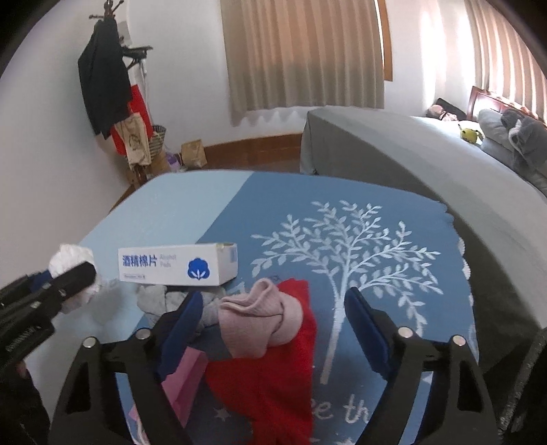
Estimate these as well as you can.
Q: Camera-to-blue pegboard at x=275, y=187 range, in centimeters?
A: Blue pegboard not visible.
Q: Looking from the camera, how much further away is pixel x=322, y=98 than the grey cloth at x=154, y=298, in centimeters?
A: 149.5
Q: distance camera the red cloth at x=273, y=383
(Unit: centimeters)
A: 10.4
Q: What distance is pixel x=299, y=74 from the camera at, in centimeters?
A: 147.4
